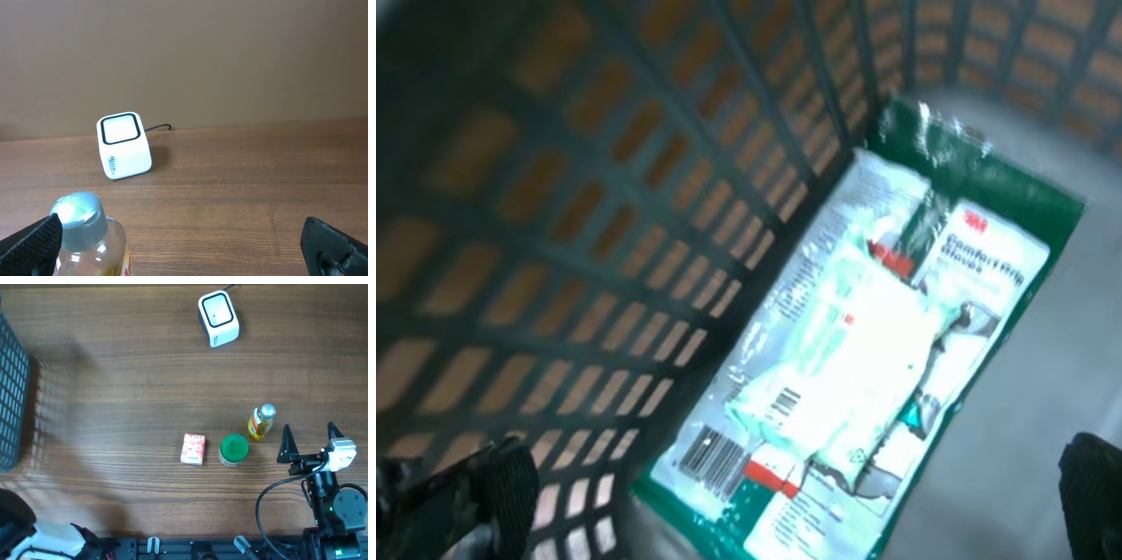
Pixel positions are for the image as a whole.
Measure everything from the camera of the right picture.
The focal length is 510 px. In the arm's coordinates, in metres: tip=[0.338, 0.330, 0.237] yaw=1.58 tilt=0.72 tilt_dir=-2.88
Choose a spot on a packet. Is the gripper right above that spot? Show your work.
Packet: at (850, 346)
Spot straight below the gripper: (870, 426)
Error right in the picture ≈ -0.010 m
Error up in the picture ≈ 0.041 m
Picture right, in the arm's axes = (cos(yaw), sin(yaw)) = (cos(1.58), sin(1.58)) = (-0.009, 1.000)
Picture up, in the arm's axes = (-sin(yaw), cos(yaw)) = (-1.000, -0.009)
Move = error right · picture right + error up · picture up = -0.010 · (-0.009, 1.000) + 0.041 · (-1.000, -0.009) = (-0.041, -0.010) m
Target = tip + move = (0.338, 0.330) + (-0.041, -0.010) = (0.297, 0.320) m
Length of the move = √((-0.041)² + (-0.010)²) = 0.042 m
Lined up (within 0.02 m)? 0.042 ≥ 0.02, so no
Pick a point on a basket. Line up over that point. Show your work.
Basket: at (534, 236)
Spot straight below the gripper: (870, 426)
Error right in the picture ≈ -0.100 m
Error up in the picture ≈ 0.065 m
Picture right, in the arm's axes = (cos(yaw), sin(yaw)) = (cos(1.58), sin(1.58)) = (-0.009, 1.000)
Picture up, in the arm's axes = (-sin(yaw), cos(yaw)) = (-1.000, -0.009)
Move = error right · picture right + error up · picture up = -0.100 · (-0.009, 1.000) + 0.065 · (-1.000, -0.009) = (-0.064, -0.101) m
Target = tip + move = (0.338, 0.330) + (-0.064, -0.101) = (0.274, 0.229) m
Length of the move = √((-0.064)² + (-0.101)²) = 0.120 m
Lined up before moving (within 0.02 m)? 0.120 ≥ 0.02, so no
